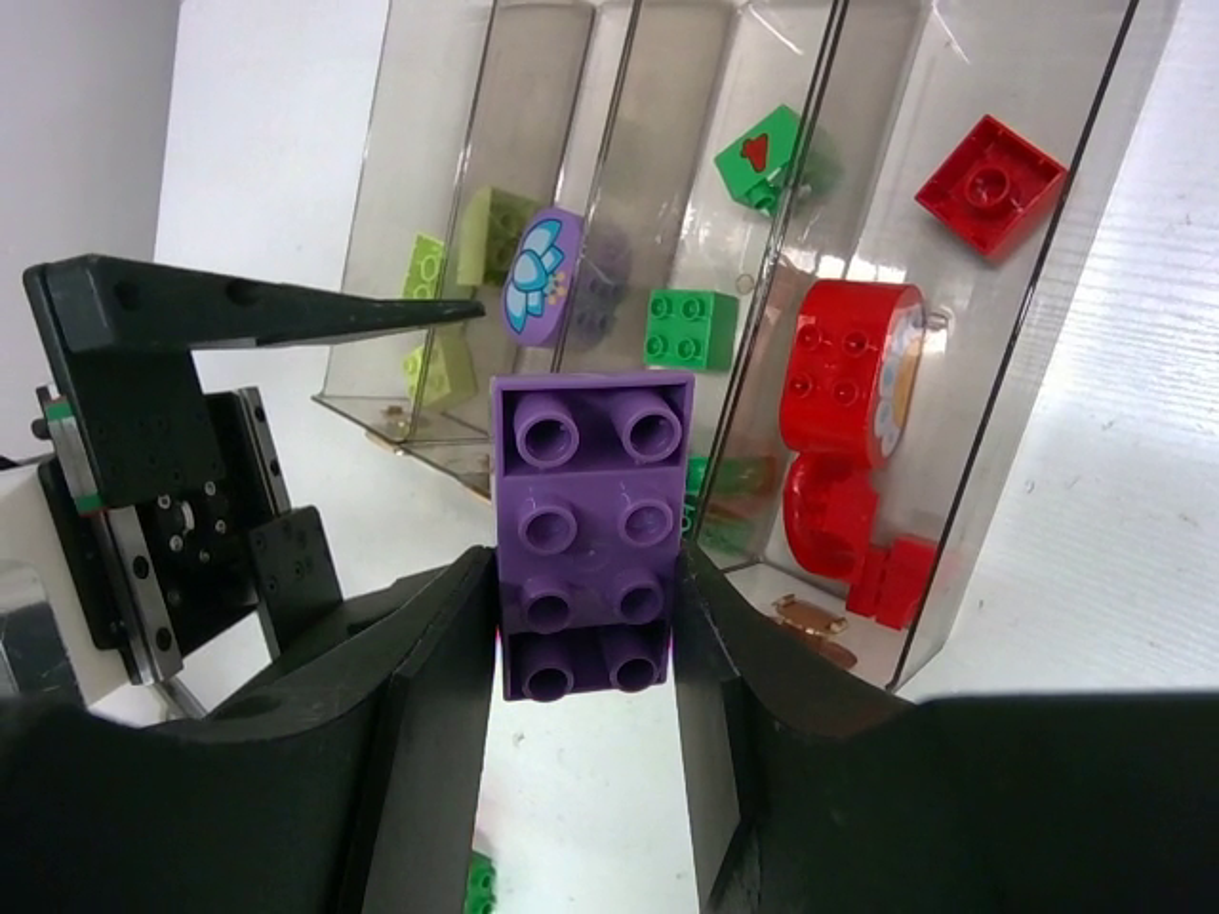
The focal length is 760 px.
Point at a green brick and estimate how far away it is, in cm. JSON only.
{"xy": [692, 324], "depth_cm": 30.6}
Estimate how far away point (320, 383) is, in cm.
51.2
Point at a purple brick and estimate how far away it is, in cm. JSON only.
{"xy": [591, 446], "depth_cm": 12.3}
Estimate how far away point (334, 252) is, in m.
0.498
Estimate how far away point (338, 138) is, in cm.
49.2
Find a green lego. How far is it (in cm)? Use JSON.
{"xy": [498, 214], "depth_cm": 36.2}
